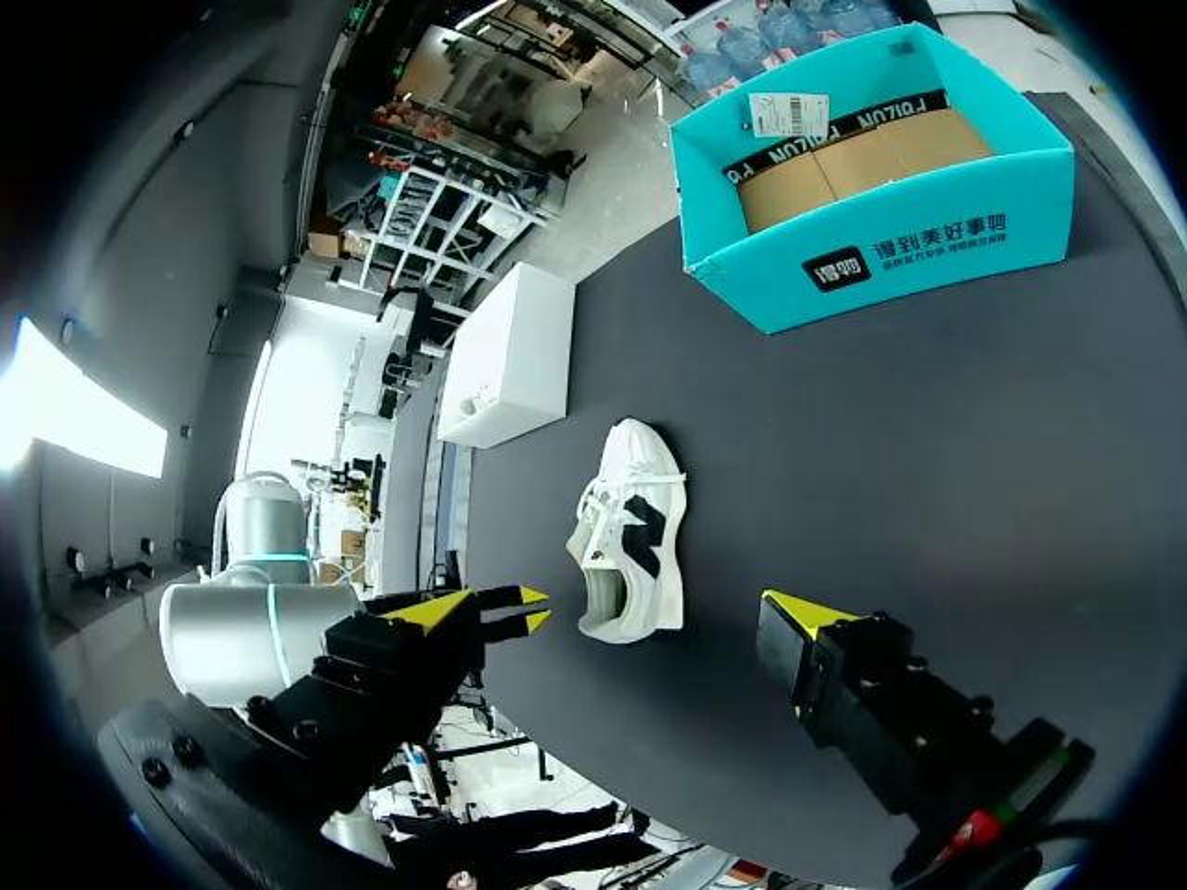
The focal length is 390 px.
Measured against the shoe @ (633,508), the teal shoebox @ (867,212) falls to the right in the image.
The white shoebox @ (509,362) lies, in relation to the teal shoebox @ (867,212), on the left side of it in the image.
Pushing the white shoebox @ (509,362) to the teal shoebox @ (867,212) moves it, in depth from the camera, closer
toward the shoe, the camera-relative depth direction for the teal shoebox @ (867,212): farther
